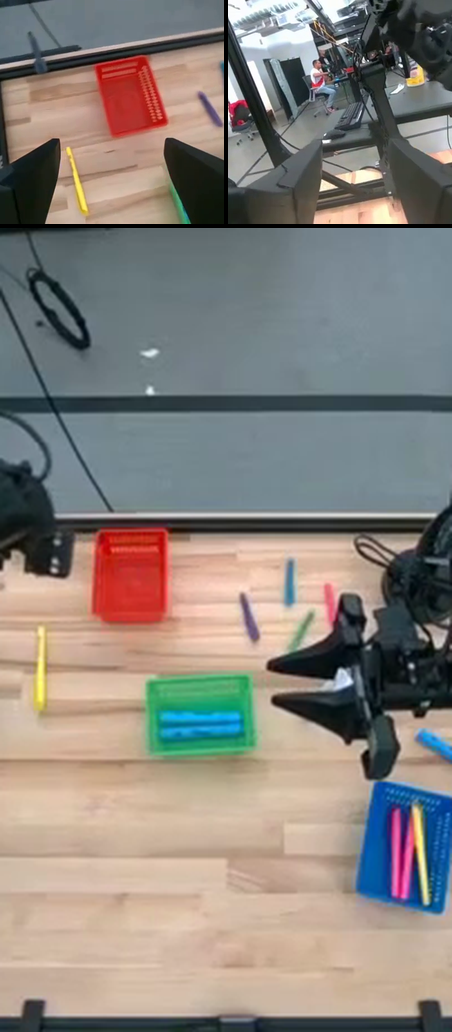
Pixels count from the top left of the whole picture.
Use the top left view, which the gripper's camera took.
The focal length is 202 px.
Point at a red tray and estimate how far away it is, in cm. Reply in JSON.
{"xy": [131, 95], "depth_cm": 45.8}
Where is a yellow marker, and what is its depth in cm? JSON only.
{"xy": [77, 187], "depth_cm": 40.2}
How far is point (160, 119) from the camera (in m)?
0.408
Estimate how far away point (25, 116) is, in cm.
43.6
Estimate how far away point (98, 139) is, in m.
0.432
